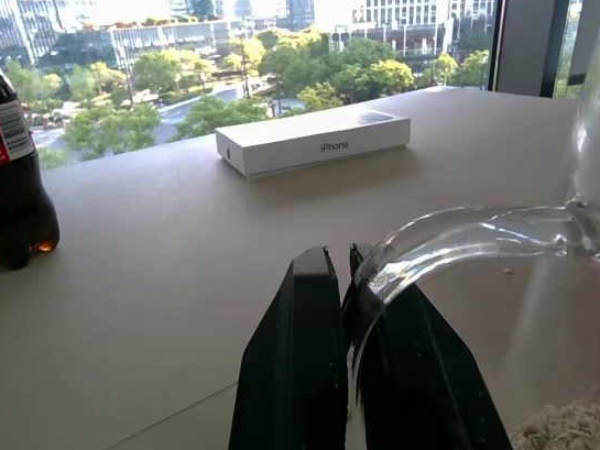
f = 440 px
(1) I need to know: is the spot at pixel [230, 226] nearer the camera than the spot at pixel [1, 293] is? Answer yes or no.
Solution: no
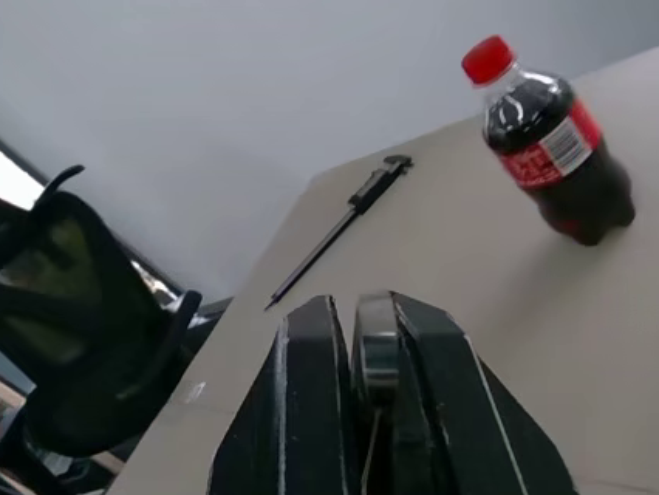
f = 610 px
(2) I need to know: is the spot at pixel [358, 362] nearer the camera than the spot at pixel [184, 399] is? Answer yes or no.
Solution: yes
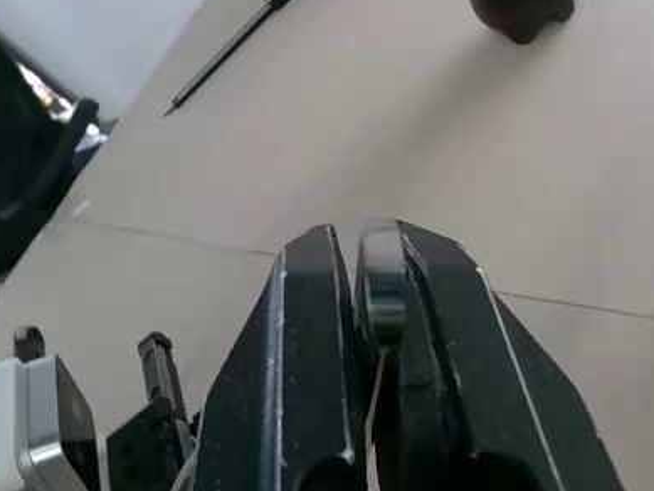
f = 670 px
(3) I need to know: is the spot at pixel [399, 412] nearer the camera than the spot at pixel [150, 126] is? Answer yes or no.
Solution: yes
